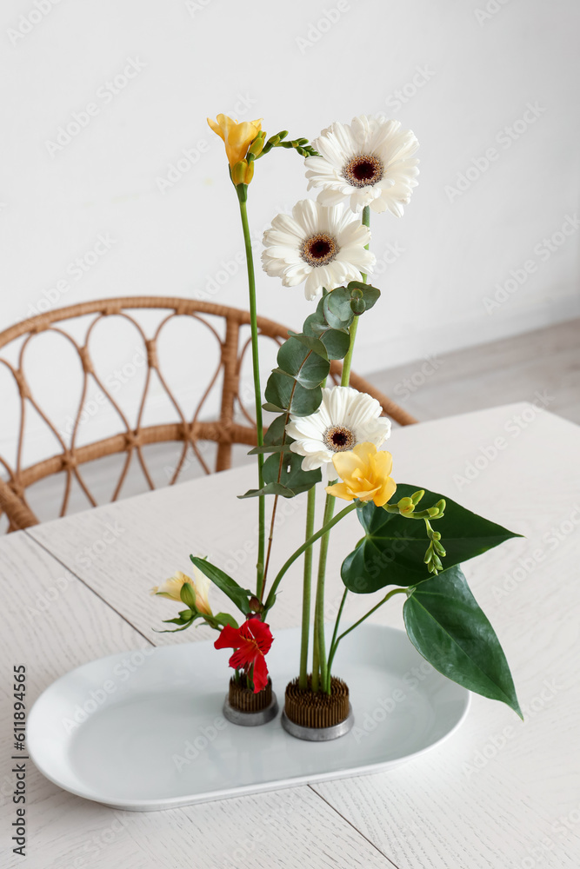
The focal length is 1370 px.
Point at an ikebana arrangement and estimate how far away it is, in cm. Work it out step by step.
Location: (340, 454)
Edge pixels: (318, 136), (349, 727)
Size in the image = sqrt((349 - 318)^2 + (727 - 136)^2) = 592 px
Physical size ≈ 44.4 cm
Depth = focal length * physical size / size in the image = 1370 * 44.4 / 592 = 102.8 cm
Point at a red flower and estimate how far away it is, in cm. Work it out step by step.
Location: (248, 649)
Edge pixels: (240, 627), (263, 687)
Size in the image = sqrt((263 - 240)^2 + (687 - 627)^2) = 64 px
Physical size ≈ 5.1 cm
Depth = focal length * physical size / size in the image = 1370 * 5.1 / 64 = 109.2 cm
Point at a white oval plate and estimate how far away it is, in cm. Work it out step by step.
Location: (211, 756)
Edge pixels: (27, 742), (469, 700)
Size in the image = sqrt((469 - 27)^2 + (742 - 700)^2) = 444 px
Physical size ≈ 39.0 cm
Depth = focal length * physical size / size in the image = 1370 * 39.0 / 444 = 120.3 cm
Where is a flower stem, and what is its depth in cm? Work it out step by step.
Location: (256, 379)
Edge pixels: (243, 184), (260, 594)
Size in the image = sqrt((260 - 243)^2 + (594 - 184)^2) = 410 px
Physical size ≈ 30.4 cm
Depth = focal length * physical size / size in the image = 1370 * 30.4 / 410 = 101.6 cm
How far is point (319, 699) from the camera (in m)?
1.180
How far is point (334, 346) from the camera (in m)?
1.025
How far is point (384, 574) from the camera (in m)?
1.058
